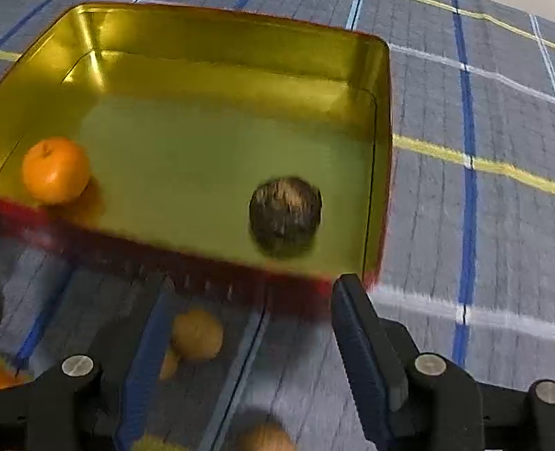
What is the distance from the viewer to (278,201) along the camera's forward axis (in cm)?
21.1

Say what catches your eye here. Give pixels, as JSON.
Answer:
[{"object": "tray", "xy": [382, 123]}]

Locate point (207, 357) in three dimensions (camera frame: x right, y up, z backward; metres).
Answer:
(-0.031, -0.060, -0.183)

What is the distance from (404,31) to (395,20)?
0.019m

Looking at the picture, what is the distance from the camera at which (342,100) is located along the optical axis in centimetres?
28.8

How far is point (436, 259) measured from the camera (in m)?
0.230

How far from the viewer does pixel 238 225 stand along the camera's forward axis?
0.764 feet

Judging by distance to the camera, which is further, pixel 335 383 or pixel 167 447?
pixel 335 383

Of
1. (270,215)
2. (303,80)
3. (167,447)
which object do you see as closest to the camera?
(167,447)

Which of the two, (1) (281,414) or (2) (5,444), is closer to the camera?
(2) (5,444)

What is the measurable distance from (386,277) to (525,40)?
0.333 metres

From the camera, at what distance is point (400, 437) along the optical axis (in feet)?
0.227

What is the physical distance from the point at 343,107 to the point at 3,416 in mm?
270

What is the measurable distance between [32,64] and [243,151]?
0.162 m

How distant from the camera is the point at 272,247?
227 mm

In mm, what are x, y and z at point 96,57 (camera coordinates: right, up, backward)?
(-146, 134, -300)

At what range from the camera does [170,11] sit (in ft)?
0.859

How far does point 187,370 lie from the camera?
19.0cm
